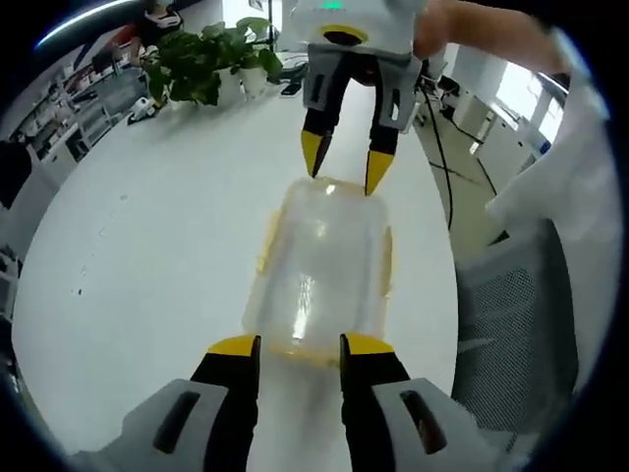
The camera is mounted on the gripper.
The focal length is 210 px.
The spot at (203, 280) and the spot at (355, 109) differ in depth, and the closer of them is the spot at (203, 280).
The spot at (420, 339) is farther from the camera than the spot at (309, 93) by 5.1 centimetres.
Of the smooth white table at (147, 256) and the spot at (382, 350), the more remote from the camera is the smooth white table at (147, 256).
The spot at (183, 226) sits 26.5 centimetres from the camera.
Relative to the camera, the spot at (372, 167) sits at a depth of 16.5 centimetres.
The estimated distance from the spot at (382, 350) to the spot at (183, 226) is 29.2 centimetres.
